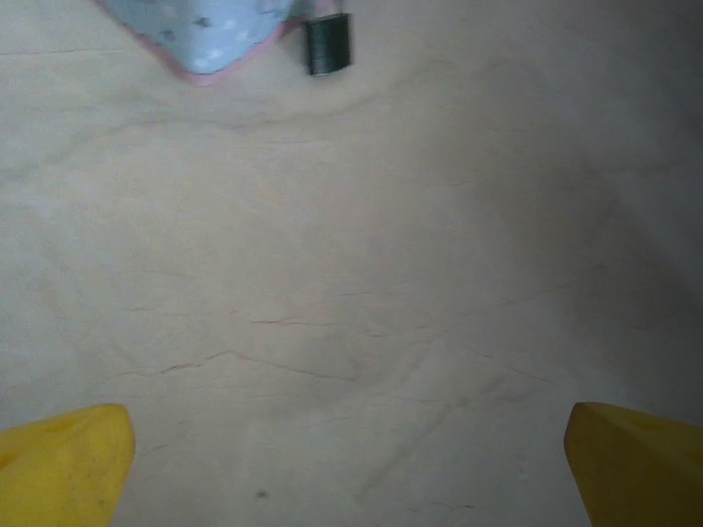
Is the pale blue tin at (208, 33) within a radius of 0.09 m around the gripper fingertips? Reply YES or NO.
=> NO.
